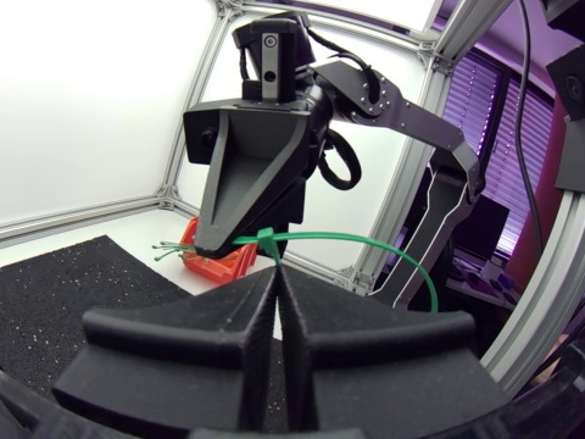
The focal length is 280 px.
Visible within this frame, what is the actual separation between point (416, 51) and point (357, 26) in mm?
192

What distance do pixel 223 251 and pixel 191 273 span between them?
567mm

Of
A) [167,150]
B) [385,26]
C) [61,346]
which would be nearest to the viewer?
[61,346]

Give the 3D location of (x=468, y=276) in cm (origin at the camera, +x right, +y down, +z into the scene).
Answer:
(112.1, 37.8, 148.0)

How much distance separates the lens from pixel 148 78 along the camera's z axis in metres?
0.63

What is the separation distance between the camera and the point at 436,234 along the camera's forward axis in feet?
1.19

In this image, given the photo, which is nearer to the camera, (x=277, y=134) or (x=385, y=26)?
(x=277, y=134)

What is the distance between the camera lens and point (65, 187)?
514 mm

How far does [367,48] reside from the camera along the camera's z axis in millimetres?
698

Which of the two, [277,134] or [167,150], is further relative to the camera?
[167,150]

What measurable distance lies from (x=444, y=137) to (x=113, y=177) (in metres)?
0.81

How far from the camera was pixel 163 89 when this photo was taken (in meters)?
0.71

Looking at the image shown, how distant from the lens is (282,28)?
0.12 meters

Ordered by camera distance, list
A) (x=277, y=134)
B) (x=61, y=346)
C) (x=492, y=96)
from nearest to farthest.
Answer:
(x=277, y=134), (x=61, y=346), (x=492, y=96)

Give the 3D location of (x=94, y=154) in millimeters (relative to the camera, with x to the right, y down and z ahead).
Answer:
(-515, -162, 571)

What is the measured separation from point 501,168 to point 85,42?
2.95 m

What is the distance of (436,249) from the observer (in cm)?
36.4

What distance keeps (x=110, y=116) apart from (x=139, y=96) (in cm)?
11.2

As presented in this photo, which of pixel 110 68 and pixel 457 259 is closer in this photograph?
pixel 110 68

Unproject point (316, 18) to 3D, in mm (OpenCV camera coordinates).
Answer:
(82, -611, 685)

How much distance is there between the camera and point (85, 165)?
55.7cm

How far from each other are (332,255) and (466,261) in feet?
4.59

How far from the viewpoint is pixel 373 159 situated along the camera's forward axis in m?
0.77
